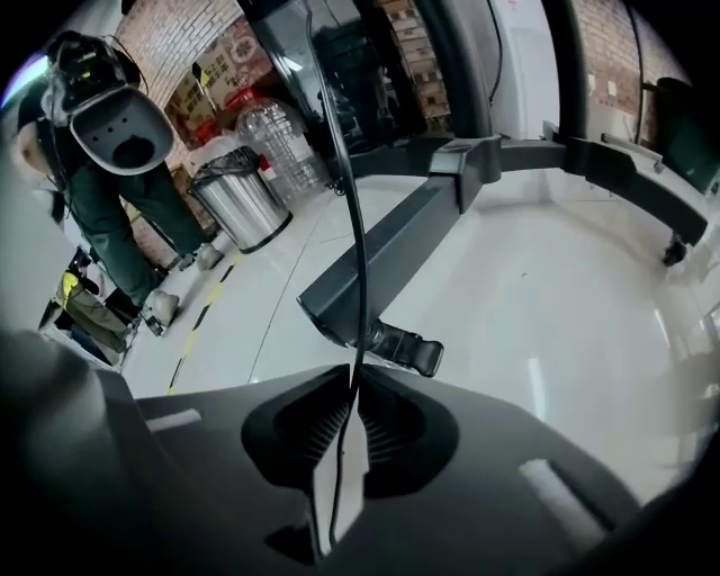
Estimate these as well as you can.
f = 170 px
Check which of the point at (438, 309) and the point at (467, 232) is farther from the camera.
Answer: the point at (467, 232)
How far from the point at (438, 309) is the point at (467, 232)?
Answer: about 15.5 centimeters
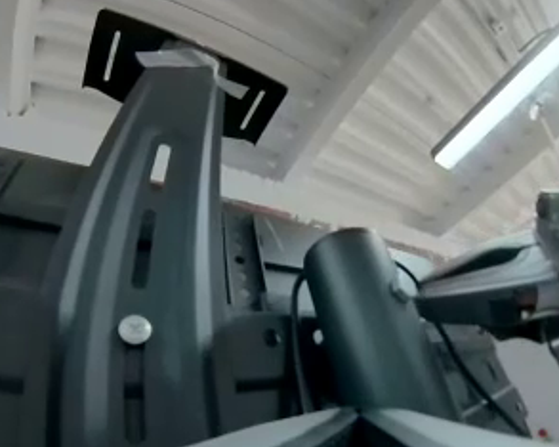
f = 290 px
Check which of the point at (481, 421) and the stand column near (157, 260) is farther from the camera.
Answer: the point at (481, 421)
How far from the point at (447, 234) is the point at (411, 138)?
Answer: about 116.6 centimeters
